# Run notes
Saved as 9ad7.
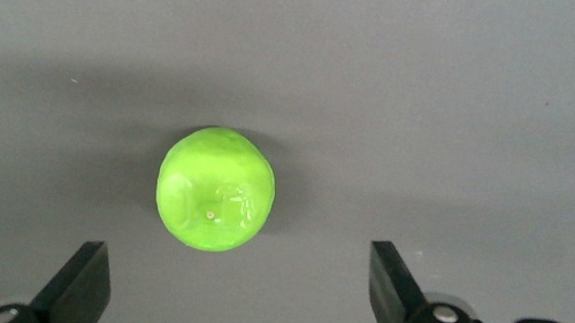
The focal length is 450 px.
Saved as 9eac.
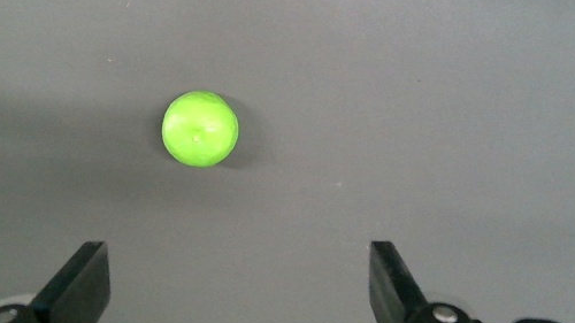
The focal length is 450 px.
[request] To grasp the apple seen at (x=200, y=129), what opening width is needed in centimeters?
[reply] 7.5cm
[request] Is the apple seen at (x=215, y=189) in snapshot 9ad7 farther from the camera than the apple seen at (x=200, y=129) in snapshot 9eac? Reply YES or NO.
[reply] NO
